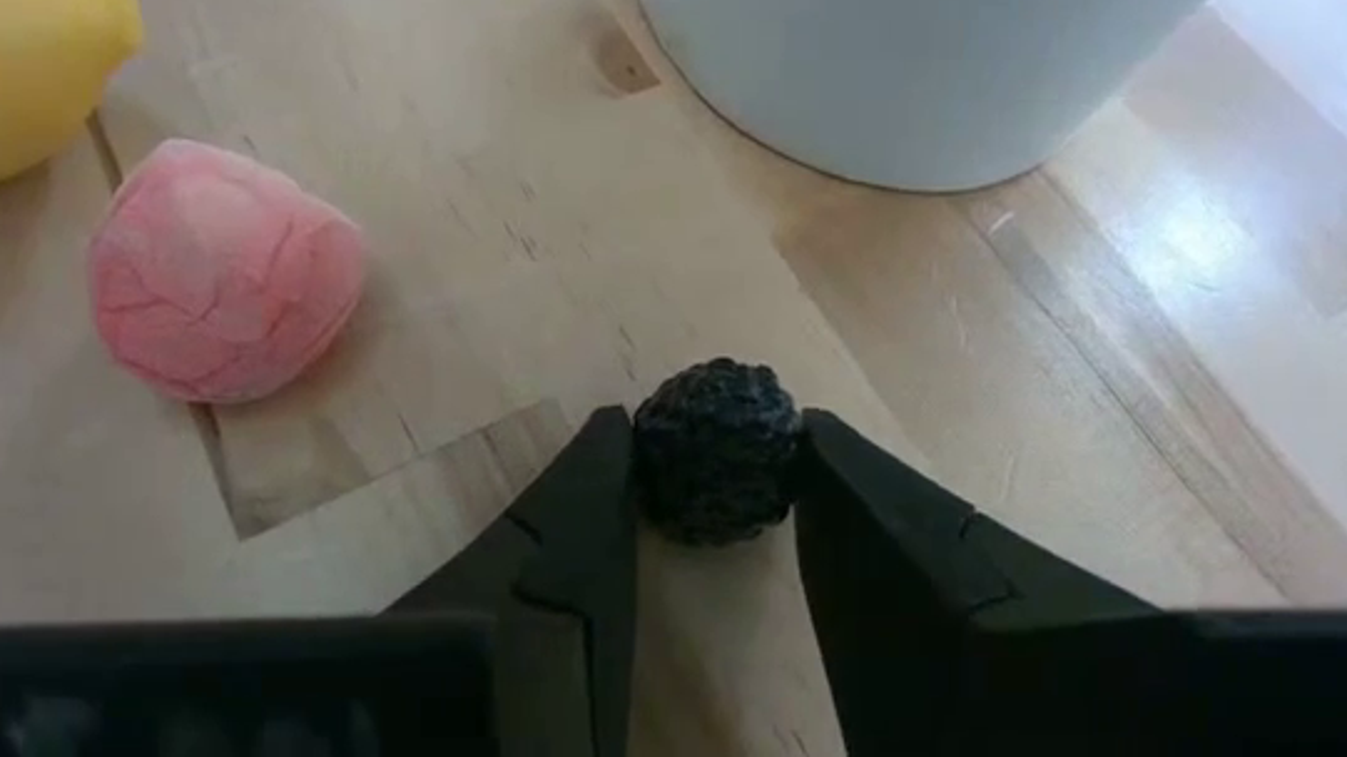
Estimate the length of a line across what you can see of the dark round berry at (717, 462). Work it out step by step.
Real size ~ 2.4 cm
Opposite edges: (717, 359), (717, 546)
Apparent size = 546 - 359 = 187 px
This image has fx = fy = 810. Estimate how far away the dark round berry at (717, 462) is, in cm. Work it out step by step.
Distance from the camera = focal length * real size / apparent size = 810 * 2.4 / 187 = 10.4 cm
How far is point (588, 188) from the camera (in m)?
0.133
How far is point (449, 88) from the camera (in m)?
0.137
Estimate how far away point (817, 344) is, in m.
0.126
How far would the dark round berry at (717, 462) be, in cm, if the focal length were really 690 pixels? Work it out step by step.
Distance from the camera = focal length * real size / apparent size = 690 * 2.4 / 187 = 8.9 cm
